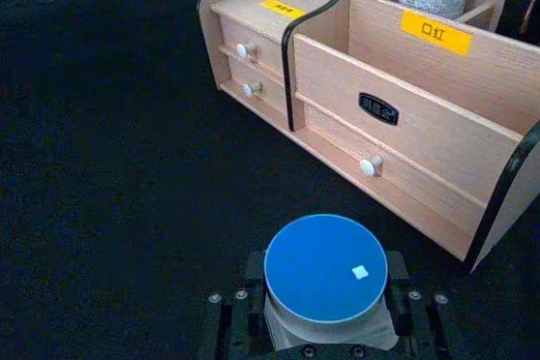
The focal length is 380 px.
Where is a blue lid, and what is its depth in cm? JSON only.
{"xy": [325, 264], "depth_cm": 14.3}
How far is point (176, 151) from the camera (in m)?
0.32
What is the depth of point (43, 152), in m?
0.32
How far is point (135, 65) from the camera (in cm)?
42.6
